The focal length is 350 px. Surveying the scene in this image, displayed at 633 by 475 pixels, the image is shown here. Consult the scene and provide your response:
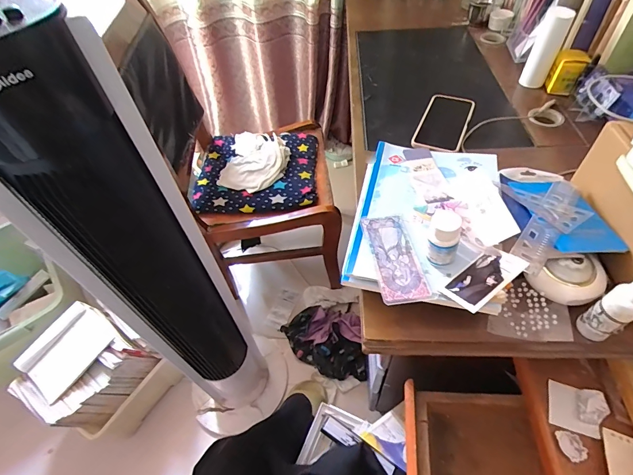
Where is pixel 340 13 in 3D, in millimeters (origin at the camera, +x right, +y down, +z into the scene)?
(87, -827, 1289)

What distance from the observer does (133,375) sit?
96.2 cm

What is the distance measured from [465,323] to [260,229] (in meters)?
0.768

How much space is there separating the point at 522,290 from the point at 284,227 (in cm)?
74.3

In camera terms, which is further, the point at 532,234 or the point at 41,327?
the point at 41,327

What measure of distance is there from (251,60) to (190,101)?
0.637 m

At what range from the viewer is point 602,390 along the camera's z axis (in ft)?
1.626

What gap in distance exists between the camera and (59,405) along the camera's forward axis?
2.905ft

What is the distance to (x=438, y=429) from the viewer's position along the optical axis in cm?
62.7

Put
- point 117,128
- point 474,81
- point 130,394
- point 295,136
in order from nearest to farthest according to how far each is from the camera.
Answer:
point 117,128, point 474,81, point 130,394, point 295,136

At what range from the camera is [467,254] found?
416 millimetres

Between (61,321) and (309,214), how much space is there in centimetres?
73.7

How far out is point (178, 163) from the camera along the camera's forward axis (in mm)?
968

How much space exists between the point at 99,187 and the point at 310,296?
35.48 inches

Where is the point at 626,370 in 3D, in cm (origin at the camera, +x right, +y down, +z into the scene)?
(42.1, 18.0, 47.5)

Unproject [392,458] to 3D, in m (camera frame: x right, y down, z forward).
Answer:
(0.154, 0.445, 0.704)

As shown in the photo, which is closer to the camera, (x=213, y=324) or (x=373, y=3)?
(x=213, y=324)

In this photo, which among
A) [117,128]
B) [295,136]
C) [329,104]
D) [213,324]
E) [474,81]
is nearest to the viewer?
[117,128]

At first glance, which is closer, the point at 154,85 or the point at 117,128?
the point at 117,128

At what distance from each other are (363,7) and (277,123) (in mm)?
674

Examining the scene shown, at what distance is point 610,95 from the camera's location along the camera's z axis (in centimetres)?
59.3

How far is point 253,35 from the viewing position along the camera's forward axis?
4.912ft

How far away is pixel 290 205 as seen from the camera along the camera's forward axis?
1.040 meters
